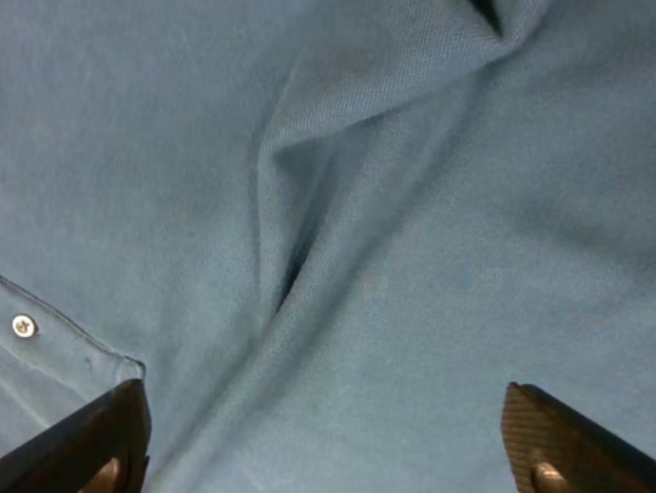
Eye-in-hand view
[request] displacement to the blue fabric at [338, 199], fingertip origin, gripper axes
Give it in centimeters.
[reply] Right by 0.0 cm, then up by 0.4 cm, then forward by 10.9 cm.
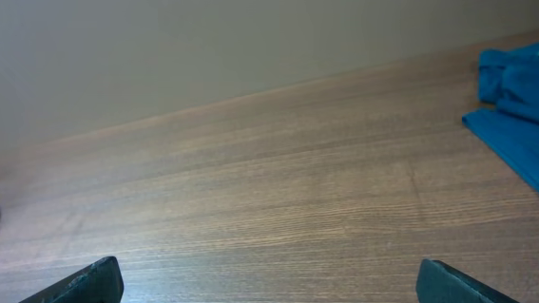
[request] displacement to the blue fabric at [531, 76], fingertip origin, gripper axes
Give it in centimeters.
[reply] Right by 29.1 cm, then up by 1.4 cm, then forward by 29.0 cm.
